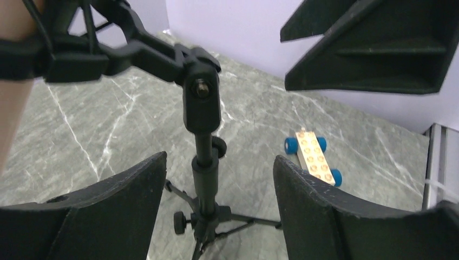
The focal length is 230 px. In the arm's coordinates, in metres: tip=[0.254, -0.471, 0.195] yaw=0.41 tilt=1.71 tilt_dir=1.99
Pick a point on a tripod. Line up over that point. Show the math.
Tripod: pixel (211, 214)
Where the gripper would land: (219, 158)
Gap right in the image ≈ -0.005 m
Gap up in the image ≈ 0.006 m (measured in the arm's xy plane; from this camera angle, the point appears below the landing spot)
Image right, in the arm's axes = (cos(yaw), sin(yaw)) = (cos(0.41), sin(0.41)) = (0.917, 0.399)
Image up, in the arm's axes = (-sin(yaw), cos(yaw)) = (-0.399, 0.917)
Move = gap right * image right + gap up * image up = -0.005 * (0.917, 0.399) + 0.006 * (-0.399, 0.917) = (-0.007, 0.004) m
Goal = tip + move = (0.254, -0.471) + (-0.007, 0.004) = (0.247, -0.467) m
Distance to move = sqrt((-0.007)^2 + 0.004^2) = 0.008 m
Already lined up (within 0.02 m)? 0.008 < 0.02, so yes
